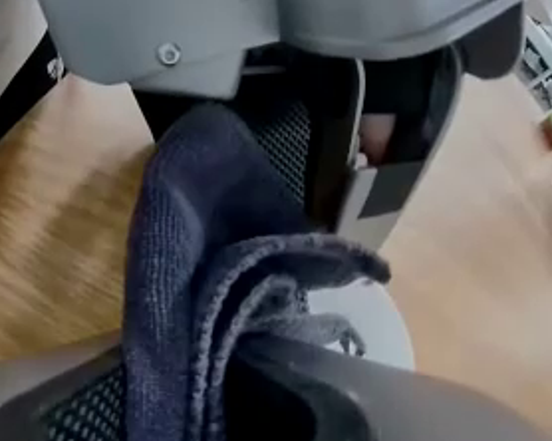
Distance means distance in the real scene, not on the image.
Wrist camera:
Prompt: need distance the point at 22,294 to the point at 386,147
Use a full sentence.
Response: The 3D distance between the point at 22,294 and the point at 386,147 comes to 6.2 inches.

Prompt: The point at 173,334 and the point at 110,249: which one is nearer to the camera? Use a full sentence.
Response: Between the point at 173,334 and the point at 110,249, the one more in the foreground is the point at 173,334.

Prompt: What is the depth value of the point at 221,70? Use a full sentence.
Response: From the lens, the point at 221,70 is about 3.3 inches away.

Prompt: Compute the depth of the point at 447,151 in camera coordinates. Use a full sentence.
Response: Seen from the camera, the point at 447,151 lies at a depth of 11.2 inches.

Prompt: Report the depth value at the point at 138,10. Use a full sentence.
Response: The photo places the point at 138,10 at a depth of 2.3 inches.

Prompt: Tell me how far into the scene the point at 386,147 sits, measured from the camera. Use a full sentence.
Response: The camera sees the point at 386,147 at a depth of 4.6 inches.

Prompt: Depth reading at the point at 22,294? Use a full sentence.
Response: The range from the camera to the point at 22,294 is 3.7 inches.

